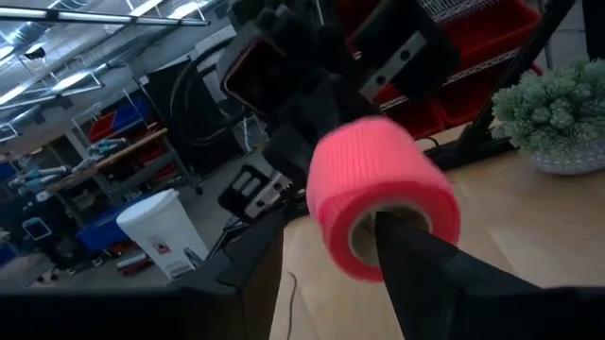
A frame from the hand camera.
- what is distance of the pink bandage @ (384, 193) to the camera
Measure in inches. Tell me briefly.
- Close to 3.8 in.
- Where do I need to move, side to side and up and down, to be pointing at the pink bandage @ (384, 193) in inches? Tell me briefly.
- Just 0.6 in right and 0.6 in up.
